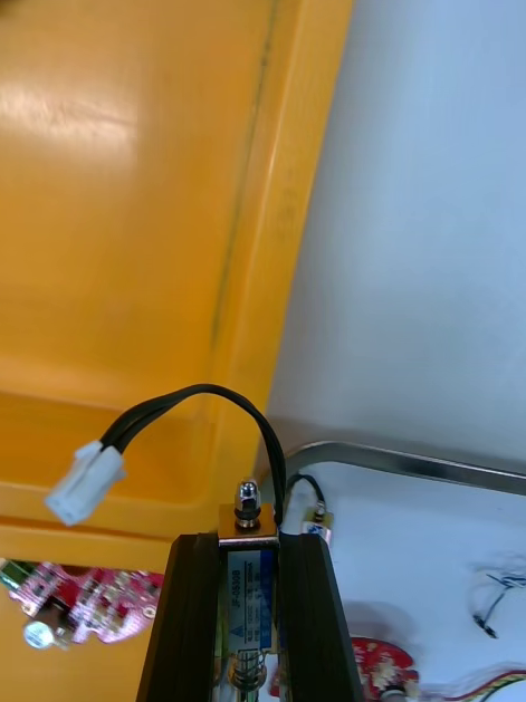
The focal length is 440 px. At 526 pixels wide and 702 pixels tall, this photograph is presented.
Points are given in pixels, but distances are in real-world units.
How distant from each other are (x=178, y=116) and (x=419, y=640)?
336 mm

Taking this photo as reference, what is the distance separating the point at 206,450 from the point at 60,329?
0.308ft

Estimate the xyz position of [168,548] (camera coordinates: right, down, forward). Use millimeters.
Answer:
(-38, 78, 174)

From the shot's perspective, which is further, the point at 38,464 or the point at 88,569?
the point at 88,569

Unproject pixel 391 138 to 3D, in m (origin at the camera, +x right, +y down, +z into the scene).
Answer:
(0.060, -0.099, 0.203)

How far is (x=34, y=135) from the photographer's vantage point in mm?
186

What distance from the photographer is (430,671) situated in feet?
0.971

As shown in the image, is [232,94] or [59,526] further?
[232,94]

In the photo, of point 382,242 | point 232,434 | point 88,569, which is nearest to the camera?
point 232,434

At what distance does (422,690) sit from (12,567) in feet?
0.903

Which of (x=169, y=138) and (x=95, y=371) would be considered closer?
(x=169, y=138)

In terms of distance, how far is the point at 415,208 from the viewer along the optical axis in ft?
0.698

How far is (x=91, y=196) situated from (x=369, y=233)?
0.433 feet

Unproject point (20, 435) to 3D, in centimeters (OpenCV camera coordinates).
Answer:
(-10.6, 3.7, 18.9)

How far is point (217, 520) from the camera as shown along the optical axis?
0.172 meters

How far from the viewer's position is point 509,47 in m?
0.196

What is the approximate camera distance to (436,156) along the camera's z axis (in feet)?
0.679

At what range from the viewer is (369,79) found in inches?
7.66

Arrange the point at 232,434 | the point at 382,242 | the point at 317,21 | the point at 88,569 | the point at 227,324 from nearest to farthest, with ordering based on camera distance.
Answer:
the point at 317,21 → the point at 232,434 → the point at 227,324 → the point at 382,242 → the point at 88,569

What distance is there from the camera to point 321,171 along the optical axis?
204mm

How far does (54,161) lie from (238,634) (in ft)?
0.638

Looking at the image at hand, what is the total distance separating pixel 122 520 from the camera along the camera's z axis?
170 millimetres

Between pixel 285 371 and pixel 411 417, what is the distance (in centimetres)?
7.6
